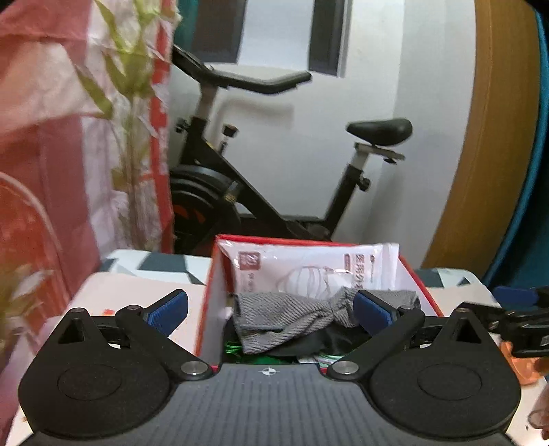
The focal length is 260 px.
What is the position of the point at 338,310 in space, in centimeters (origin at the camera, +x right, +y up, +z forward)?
(9.7, -11.1, 34.5)

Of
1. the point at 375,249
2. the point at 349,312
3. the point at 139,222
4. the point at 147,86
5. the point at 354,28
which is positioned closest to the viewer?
the point at 349,312

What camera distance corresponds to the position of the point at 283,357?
291 millimetres

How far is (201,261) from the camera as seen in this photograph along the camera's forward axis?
1.797 ft

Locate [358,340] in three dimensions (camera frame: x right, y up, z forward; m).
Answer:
(0.125, -0.154, 0.328)

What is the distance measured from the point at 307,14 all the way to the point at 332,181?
897 millimetres

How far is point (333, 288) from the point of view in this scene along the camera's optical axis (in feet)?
1.247

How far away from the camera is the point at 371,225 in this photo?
1.263 meters

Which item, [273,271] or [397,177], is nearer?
[273,271]

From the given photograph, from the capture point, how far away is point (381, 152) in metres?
0.861

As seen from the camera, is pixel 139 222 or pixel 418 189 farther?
pixel 418 189

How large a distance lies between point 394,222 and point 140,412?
1.153 m

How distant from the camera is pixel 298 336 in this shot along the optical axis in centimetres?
31.1

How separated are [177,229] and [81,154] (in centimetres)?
64.7

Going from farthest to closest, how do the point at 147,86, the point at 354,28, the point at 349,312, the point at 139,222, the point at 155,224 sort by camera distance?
the point at 354,28
the point at 155,224
the point at 139,222
the point at 147,86
the point at 349,312

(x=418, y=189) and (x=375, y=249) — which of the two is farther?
(x=418, y=189)

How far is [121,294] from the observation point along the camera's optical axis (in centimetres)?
41.4

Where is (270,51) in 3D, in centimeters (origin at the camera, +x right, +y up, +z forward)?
(-0.1, 87.9, 102.6)

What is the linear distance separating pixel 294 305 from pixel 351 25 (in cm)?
120.7

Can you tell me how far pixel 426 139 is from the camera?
792 mm

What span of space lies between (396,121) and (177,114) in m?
0.889

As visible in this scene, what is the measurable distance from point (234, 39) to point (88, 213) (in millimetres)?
1110

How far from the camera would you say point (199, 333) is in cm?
23.1
